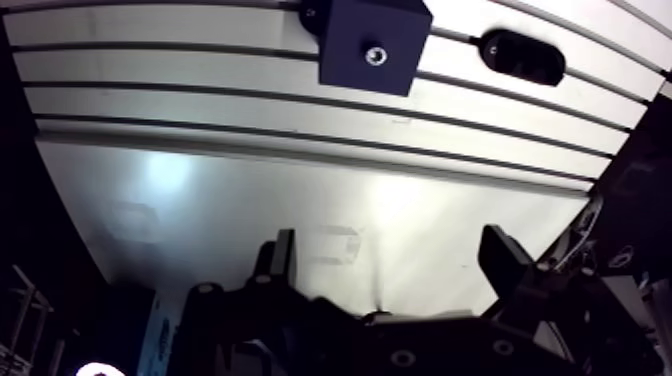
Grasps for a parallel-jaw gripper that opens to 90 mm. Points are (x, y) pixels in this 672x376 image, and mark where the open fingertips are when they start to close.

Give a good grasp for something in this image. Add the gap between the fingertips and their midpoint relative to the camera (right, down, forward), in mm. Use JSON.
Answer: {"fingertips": [[525, 20], [527, 88]], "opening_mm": 81, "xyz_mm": [205, -136, 326]}

